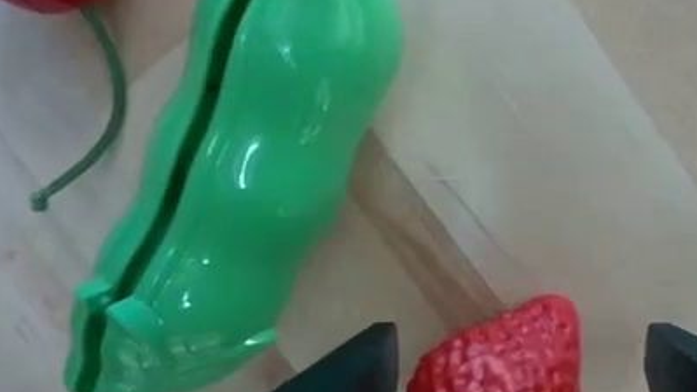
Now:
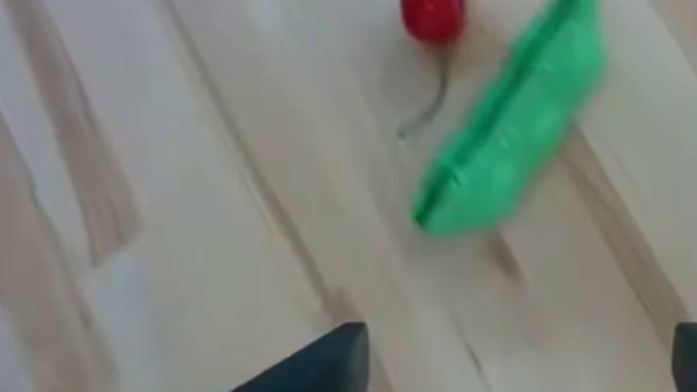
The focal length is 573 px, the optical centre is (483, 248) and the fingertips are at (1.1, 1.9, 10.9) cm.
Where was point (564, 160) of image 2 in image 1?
[364, 206]
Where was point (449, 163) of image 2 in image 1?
[102, 297]
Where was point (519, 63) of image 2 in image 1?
[213, 47]
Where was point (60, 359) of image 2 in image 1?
out of view
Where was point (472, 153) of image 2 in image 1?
[147, 262]
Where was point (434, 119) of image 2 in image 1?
[114, 155]
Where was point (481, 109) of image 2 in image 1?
[160, 159]
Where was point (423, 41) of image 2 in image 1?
[42, 6]
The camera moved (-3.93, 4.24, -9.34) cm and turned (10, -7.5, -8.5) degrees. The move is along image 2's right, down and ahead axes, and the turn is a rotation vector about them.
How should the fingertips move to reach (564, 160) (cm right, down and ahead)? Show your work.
In image 1: (364, 206)
Lens distortion: small
Without the rotation = (364, 206) rotated by (-10, 7.5, 8.5) degrees = (440, 295)
Parallax in y = 295 − 160 = 135 px
Pixels from centre = 295 − 248 = 47 px
Depth = (focal length × move down − pixels from centre × move ahead) ÷ parallax = (573 × 4.24 − 47 × (-9.34)) ÷ 135 = (2429.52 − (-438.98)) ÷ 135 = 2868.5 ÷ 135 = 21.2 cm
Right of the camera = (x − centre x) × depth ÷ focal length = (564 − 483) × 21.2 ÷ 573 = 3.0 cm
Down from the camera = (y − centre y) × depth ÷ focal length = (160 − 248) × 21.2 ÷ 573 = -3.3 cm
From the fingertips = (right, down, depth) − fingertips = (3.0, -3.3, 21.2) − (1.1, 1.9, 10.9) = (1.9, -5.2, 10.3) cm
If I closed now, would that point be between the fingertips? no
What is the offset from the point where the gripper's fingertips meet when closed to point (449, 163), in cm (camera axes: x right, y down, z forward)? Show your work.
In image 1: (102, 297)
Lens distortion: small
Without the rotation = (102, 297) rotated by (-10, 7.5, 8.5) degrees = (185, 343)
Parallax in x = 185 − 449 = -264 px
Pixels from centre = 185 − 483 = -298 px
Depth = (focal length × move right − pixels from centre × move ahead) ÷ parallax = (573 × (-3.93) − (-298) × (-9.34)) ÷ (-264) = (-2251.89 − 2783.32) ÷ (-264) = -5035.21 ÷ (-264) = 19.1 cm
Right of the camera = (x − centre x) × depth ÷ focal length = (449 − 483) × 19.1 ÷ 573 = -1.1 cm
Down from the camera = (y − centre y) × depth ÷ focal length = (163 − 248) × 19.1 ÷ 573 = -2.8 cm
From the fingertips = (right, down, depth) − fingertips = (-1.1, -2.8, 19.1) − (1.1, 1.9, 10.9) = (-2.2, -4.7, 8.2) cm
If I closed now, would that point be between the fingertips? no
